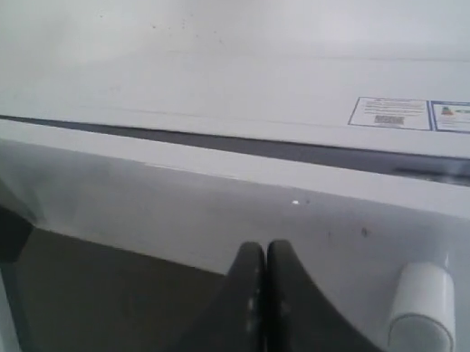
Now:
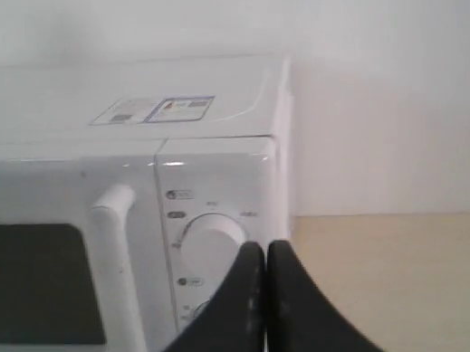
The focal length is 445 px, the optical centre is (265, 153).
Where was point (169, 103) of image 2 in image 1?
[443, 108]
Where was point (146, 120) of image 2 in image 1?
[434, 128]
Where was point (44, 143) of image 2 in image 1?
[304, 143]
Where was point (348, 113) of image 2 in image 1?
out of view
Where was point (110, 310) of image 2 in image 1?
out of view
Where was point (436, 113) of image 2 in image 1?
out of view
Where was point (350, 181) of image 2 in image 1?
out of view
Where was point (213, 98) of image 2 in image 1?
out of view
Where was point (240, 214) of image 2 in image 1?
out of view
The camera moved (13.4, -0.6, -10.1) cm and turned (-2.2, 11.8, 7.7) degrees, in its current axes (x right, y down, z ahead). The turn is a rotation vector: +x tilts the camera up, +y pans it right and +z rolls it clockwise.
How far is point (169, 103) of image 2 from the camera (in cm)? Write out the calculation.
Same point in image 1: (443, 108)
Lens distortion: small
Without the rotation = (443, 108) rotated by (2.2, -11.8, -7.7) degrees = (336, 77)
Parallax in x = 336 - 169 = 167 px
Pixels from centre = 336 - 265 = 71 px
Depth = (focal length × move right - pixels from centre × move ahead) / parallax = (445 × 13.4 - 71 × (-10.1)) / 167 = (5963 - (-717.1)) / 167 = 6680.1 / 167 = 40.0 cm
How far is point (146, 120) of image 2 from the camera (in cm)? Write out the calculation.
Same point in image 1: (434, 128)
Lens distortion: small
Without the rotation = (434, 128) rotated by (2.2, -11.8, -7.7) degrees = (330, 97)
Parallax in x = 330 - 146 = 184 px
Pixels from centre = 330 - 265 = 65 px
Depth = (focal length × move right - pixels from centre × move ahead) / parallax = (445 × 13.4 - 65 × (-10.1)) / 184 = (5963 - (-656.5)) / 184 = 6619.5 / 184 = 36.0 cm
